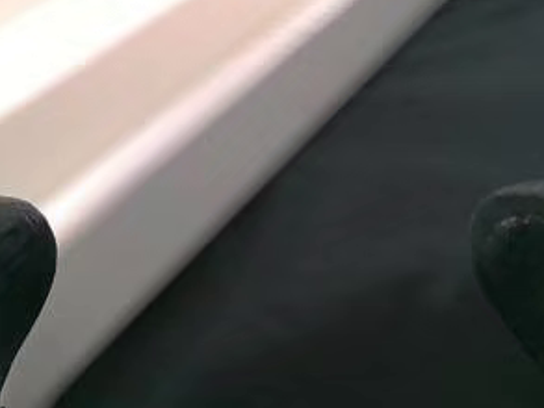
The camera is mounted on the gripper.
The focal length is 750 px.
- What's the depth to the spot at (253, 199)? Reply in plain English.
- From the viewpoint of this photo, the spot at (253, 199) is 192 mm away.
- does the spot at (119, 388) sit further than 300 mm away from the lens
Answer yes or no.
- no
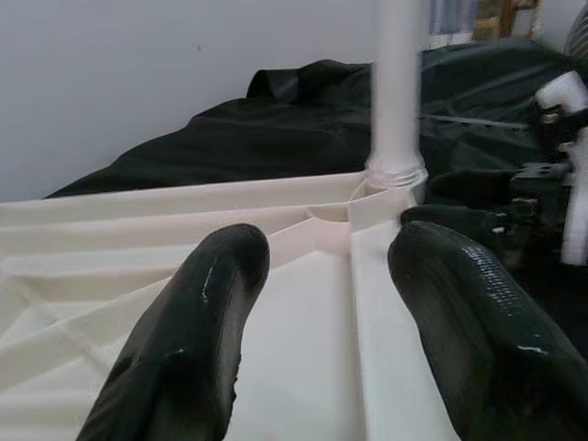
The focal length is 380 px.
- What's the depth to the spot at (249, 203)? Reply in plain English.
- From the viewpoint of this photo, the spot at (249, 203) is 341 mm away.
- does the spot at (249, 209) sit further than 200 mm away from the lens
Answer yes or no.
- yes
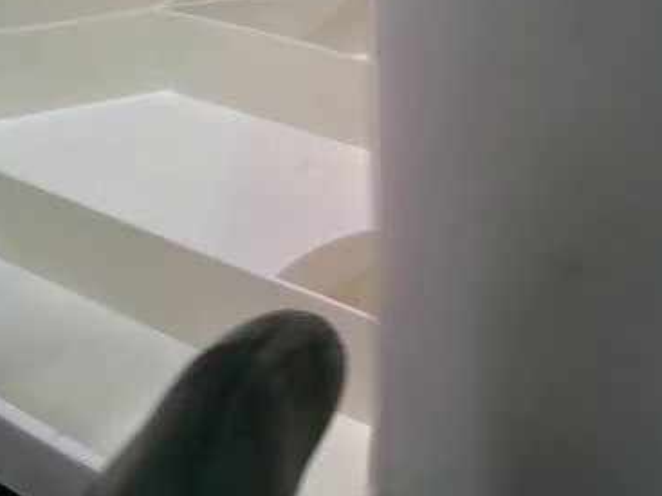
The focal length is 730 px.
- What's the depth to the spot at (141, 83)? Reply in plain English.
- From the viewpoint of this photo, the spot at (141, 83) is 305 mm away.
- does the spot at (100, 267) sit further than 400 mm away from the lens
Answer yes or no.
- no
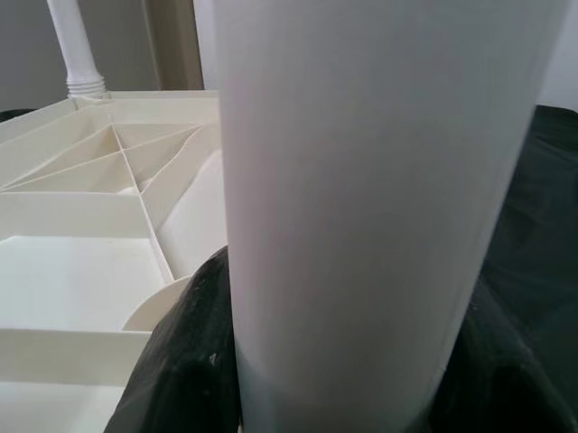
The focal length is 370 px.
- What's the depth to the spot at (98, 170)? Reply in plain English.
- From the viewpoint of this photo, the spot at (98, 170) is 315 mm away.
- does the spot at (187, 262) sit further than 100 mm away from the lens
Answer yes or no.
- yes
